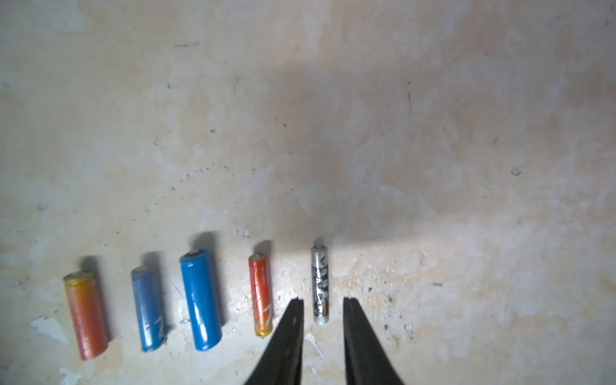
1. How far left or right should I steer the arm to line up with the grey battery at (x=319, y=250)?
0.3 centimeters to the right.
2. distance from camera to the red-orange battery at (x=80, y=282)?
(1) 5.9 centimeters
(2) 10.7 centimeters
(2)
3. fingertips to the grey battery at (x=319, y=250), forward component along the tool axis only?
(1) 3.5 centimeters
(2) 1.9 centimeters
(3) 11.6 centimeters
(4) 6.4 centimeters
(1)
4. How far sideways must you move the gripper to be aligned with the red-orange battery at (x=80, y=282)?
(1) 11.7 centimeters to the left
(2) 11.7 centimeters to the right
(1)
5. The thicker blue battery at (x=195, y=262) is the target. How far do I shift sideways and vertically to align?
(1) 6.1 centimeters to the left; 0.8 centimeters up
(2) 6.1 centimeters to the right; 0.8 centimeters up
(1)
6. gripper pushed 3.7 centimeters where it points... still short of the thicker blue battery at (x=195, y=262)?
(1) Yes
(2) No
(2)
